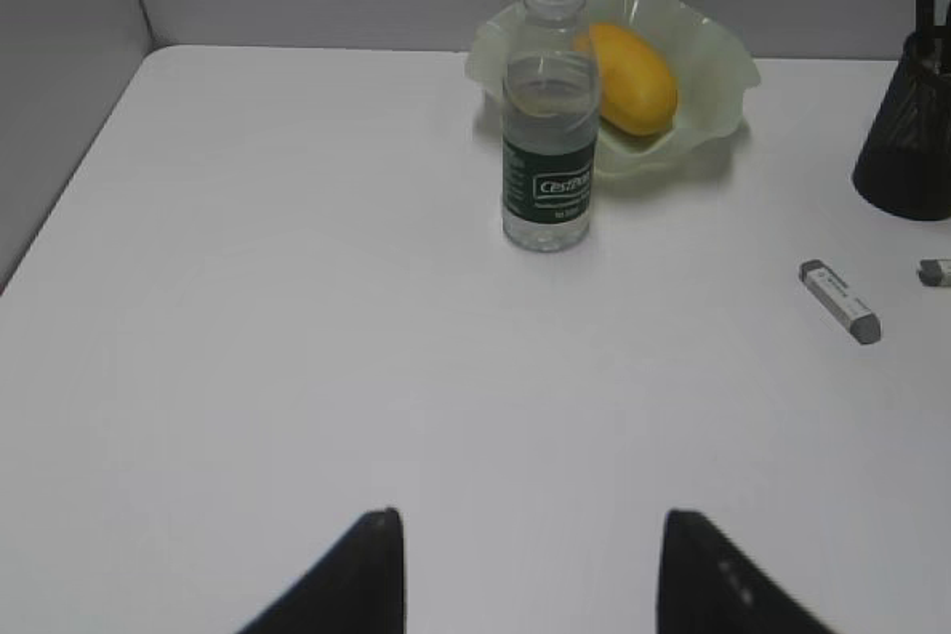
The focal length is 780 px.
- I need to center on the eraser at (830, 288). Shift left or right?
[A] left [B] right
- [B] right
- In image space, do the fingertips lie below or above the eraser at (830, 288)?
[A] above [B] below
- [B] below
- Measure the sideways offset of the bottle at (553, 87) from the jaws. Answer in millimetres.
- 18 millimetres to the right.
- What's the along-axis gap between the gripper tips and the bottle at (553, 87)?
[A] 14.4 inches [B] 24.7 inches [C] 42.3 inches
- [A] 14.4 inches
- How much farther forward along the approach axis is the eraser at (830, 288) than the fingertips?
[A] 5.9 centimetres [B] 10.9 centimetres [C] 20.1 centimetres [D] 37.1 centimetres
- [D] 37.1 centimetres
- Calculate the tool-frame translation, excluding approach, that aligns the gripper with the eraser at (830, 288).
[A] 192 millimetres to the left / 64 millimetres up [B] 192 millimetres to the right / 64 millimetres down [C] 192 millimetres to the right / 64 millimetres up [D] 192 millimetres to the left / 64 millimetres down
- [B] 192 millimetres to the right / 64 millimetres down
